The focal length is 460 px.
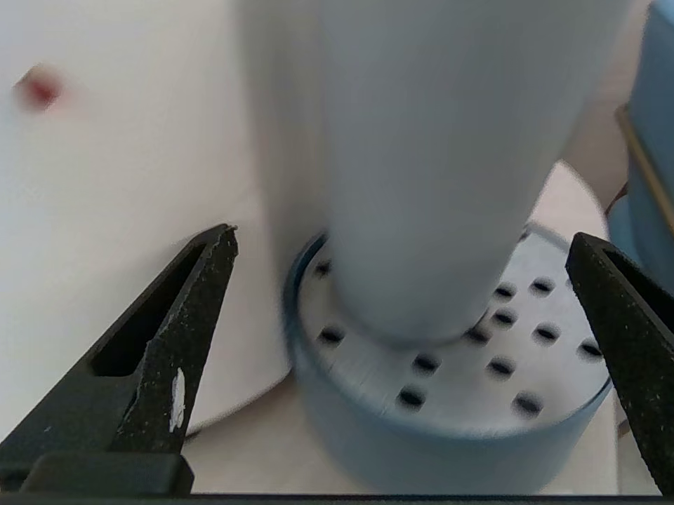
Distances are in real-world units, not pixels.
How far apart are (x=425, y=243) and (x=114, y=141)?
87 millimetres

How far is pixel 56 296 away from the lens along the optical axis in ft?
0.443

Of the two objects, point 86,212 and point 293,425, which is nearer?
point 86,212

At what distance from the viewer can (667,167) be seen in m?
0.656

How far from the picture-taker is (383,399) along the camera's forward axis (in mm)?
148

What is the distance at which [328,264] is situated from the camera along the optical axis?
19.3 centimetres

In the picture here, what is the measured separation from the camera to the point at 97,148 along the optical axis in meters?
0.117

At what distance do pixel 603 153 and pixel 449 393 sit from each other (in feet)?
3.728

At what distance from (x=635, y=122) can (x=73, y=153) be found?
94.9 cm

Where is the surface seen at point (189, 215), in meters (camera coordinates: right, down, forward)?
(-0.043, -0.011, 0.138)

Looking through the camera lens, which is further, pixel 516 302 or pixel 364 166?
pixel 516 302

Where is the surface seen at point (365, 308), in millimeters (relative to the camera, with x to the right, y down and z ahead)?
(11, 20, 164)

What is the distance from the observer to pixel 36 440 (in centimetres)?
7.1

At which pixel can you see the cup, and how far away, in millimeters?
(443, 161), 112 millimeters

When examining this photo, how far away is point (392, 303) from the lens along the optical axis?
0.155m

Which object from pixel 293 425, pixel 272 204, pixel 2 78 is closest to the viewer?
pixel 2 78

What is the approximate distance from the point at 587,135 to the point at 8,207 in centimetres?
118.8

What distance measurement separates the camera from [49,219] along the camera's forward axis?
0.122 m
